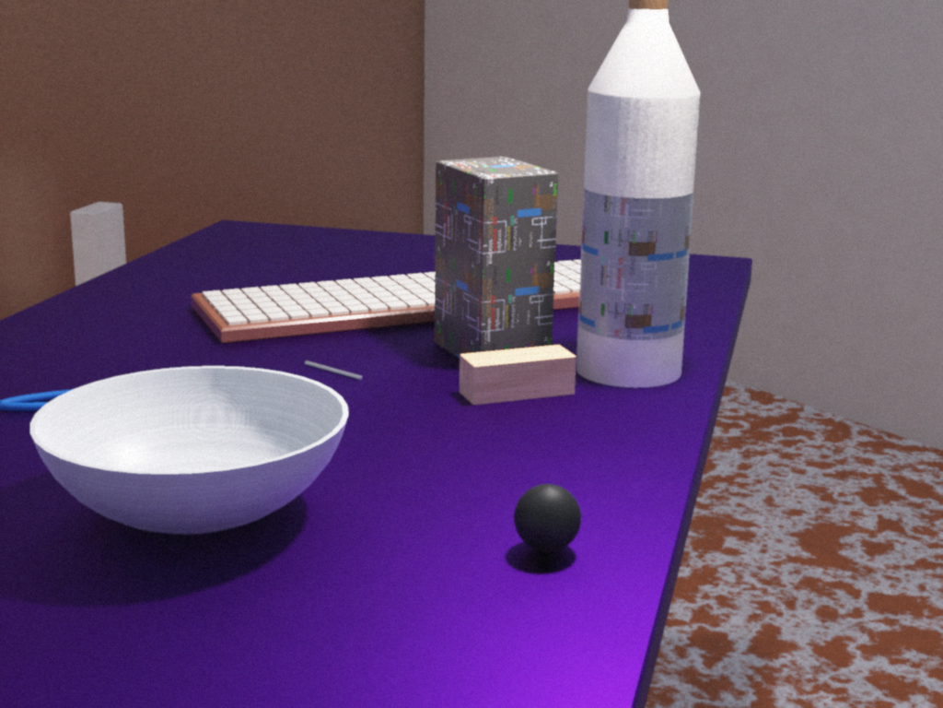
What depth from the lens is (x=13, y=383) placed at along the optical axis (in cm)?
106.4

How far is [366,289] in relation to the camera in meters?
1.298

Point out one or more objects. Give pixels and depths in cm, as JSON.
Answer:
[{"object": "box", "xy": [494, 254], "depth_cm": 108.5}, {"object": "bowl", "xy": [190, 439], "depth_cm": 90.0}]

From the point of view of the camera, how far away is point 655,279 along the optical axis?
105.4cm

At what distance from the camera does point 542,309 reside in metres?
1.121

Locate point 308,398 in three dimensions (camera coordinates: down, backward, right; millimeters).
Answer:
(30, -888, -109)

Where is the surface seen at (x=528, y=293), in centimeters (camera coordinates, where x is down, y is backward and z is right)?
(-5.0, -111.0, 4.7)

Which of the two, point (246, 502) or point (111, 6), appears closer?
point (246, 502)

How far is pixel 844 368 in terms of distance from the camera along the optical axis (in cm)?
355.4

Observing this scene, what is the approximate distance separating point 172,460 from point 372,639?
0.262 metres

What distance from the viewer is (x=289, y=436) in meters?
0.888

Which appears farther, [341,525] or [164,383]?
[164,383]

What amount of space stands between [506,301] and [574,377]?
0.094m

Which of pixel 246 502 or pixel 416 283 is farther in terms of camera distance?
pixel 416 283

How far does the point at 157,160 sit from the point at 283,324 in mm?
3146

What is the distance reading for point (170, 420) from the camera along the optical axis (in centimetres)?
90.2

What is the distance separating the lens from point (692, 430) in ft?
3.240

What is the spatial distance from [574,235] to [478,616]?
3.625 meters
